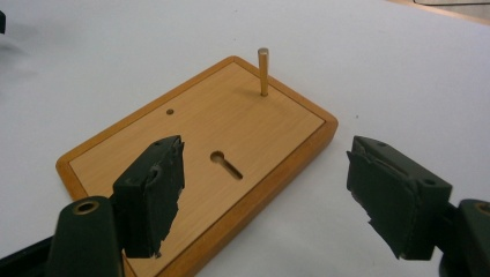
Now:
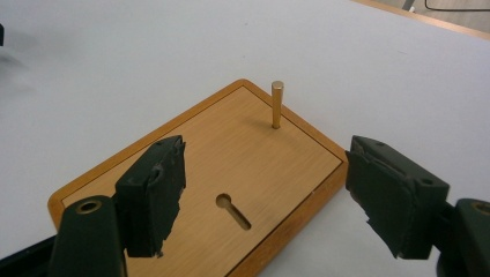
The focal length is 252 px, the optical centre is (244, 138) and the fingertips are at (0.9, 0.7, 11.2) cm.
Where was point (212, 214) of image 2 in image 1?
[206, 168]
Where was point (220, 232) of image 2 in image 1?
[214, 183]
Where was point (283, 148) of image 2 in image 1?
[271, 112]
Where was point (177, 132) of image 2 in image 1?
[173, 102]
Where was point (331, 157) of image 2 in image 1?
[315, 118]
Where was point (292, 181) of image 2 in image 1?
[280, 139]
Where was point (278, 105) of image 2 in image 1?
[265, 74]
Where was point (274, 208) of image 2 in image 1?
[263, 161]
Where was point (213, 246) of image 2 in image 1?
[207, 194]
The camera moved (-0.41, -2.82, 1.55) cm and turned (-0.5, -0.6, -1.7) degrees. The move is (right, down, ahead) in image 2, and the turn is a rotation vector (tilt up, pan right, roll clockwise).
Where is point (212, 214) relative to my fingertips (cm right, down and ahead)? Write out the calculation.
Same point in image 1: (206, 168)
Lens distortion: small
Corrected for the turn = (206, 168) rotated by (0.5, 0.6, 1.7) degrees = (208, 165)
Shift in y = 165 - 214 = -49 px
Pixels from centre = 165 - 138 = 27 px
Depth = (focal length × move down - pixels from centre × move ahead) / shift = (252 × (-2.82) - 27 × 1.55) / (-49) = (-710.64 - 41.85) / (-49) = -752.49 / (-49) = 15.4 cm
Right of the camera = (x - centre x) × depth / focal length = (212 - 244) × 15.4 / 252 = -2.0 cm
Down from the camera = (y - centre y) × depth / focal length = (214 - 138) × 15.4 / 252 = 4.6 cm
Offset = (right, down, depth) - fingertips = (-2.0, 4.6, 15.4) - (0.9, 0.7, 11.2) = (-2.9, 3.9, 4.2) cm
Would the fingertips close on that exact spot? no
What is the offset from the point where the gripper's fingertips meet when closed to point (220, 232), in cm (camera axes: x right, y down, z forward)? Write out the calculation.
Same point in image 1: (214, 183)
Lens distortion: small
Corrected for the turn = (214, 183) rotated by (0.5, 0.6, 1.7) degrees = (215, 180)
Shift in y = 180 - 232 = -52 px
Pixels from centre = 180 - 138 = 42 px
Depth = (focal length × move down - pixels from centre × move ahead) / shift = (252 × (-2.82) - 42 × 1.55) / (-52) = (-710.64 - 65.1) / (-52) = -775.74 / (-52) = 14.9 cm
Right of the camera = (x - centre x) × depth / focal length = (220 - 244) × 14.9 / 252 = -1.4 cm
Down from the camera = (y - centre y) × depth / focal length = (232 - 138) × 14.9 / 252 = 5.6 cm
Offset = (right, down, depth) - fingertips = (-1.4, 5.6, 14.9) - (0.9, 0.7, 11.2) = (-2.3, 4.9, 3.7) cm
Would the fingertips close on that exact spot? no
